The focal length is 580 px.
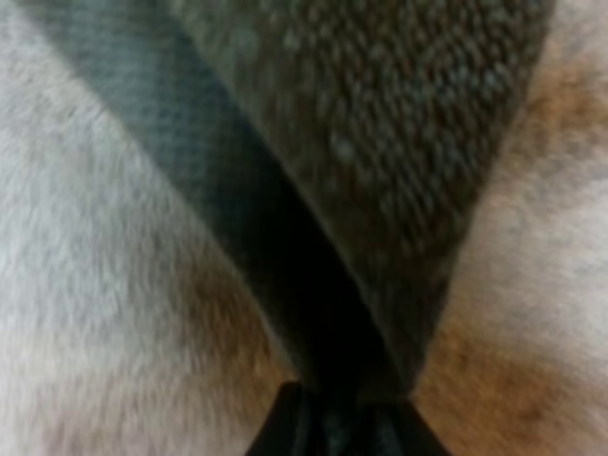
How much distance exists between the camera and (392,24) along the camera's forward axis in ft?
0.408

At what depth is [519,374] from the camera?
15.4 centimetres

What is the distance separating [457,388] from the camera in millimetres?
153

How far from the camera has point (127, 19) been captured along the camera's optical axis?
126 mm

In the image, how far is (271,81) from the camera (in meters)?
0.123

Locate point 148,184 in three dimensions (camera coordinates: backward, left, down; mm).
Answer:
(-145, 41, -13)

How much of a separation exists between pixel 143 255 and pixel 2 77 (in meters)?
0.055

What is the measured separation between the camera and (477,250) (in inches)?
5.66

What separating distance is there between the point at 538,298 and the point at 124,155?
0.366ft

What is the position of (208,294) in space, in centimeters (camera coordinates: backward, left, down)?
(-15.0, 2.7, 1.5)

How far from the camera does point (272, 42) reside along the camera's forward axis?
0.402 feet

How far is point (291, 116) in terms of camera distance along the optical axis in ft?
0.404

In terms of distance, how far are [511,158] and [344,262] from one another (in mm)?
48

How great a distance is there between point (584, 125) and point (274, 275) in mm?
85

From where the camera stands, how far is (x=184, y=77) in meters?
0.127

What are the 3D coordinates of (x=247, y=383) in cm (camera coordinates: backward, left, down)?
(-15.4, 1.7, 3.9)

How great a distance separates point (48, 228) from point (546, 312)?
0.130m

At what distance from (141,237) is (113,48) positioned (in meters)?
0.046
